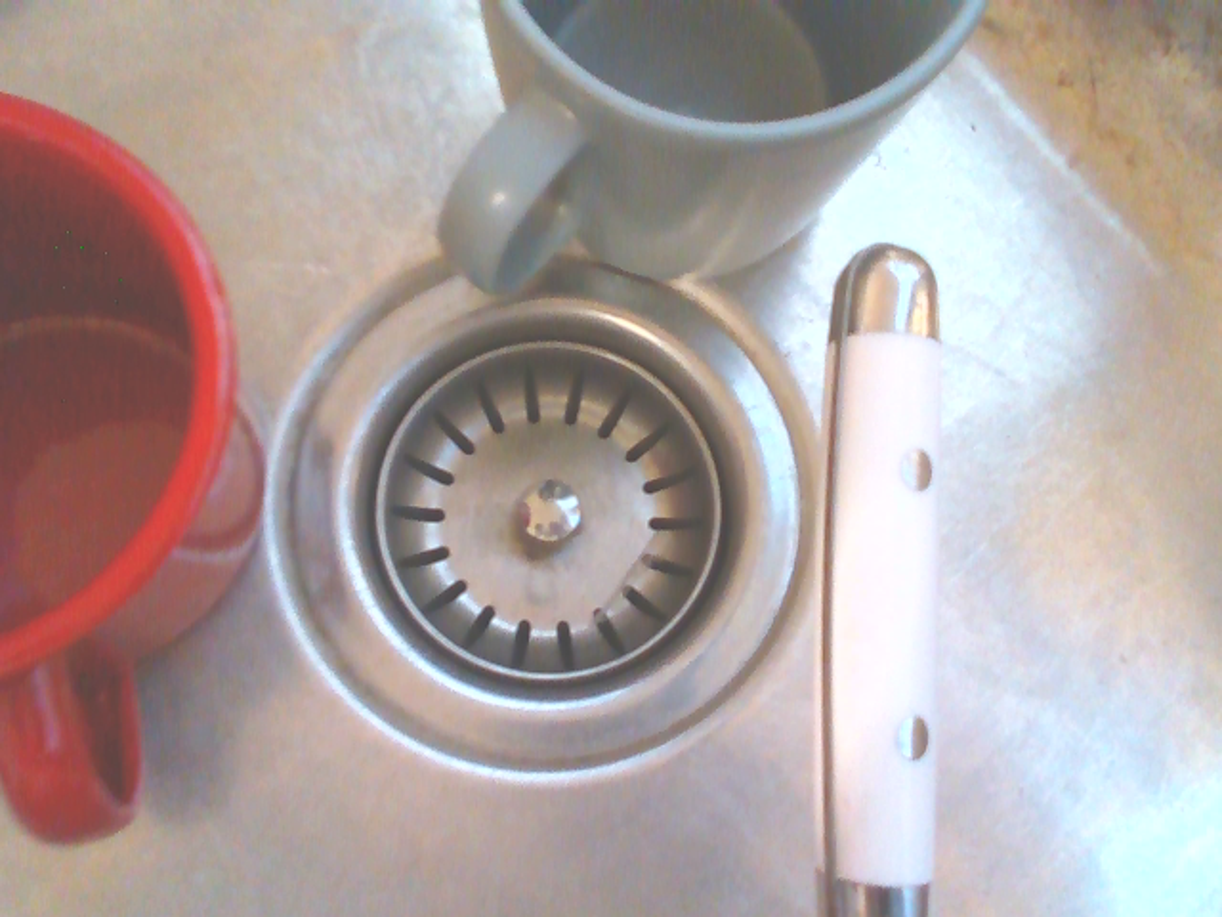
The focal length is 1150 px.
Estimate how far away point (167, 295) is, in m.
0.237
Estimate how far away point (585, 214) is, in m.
0.233
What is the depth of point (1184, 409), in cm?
26.7
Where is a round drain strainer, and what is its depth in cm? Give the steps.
Pixel: (548, 511)
Edges: (379, 488), (719, 536)
Size in pixels = √((719 − 379)² + (536 − 488)²) = 343 px
Physical size ≈ 7.9 cm
Depth = focal length × physical size ÷ size in pixels = 1150 × 7.9 ÷ 343 = 26.5 cm
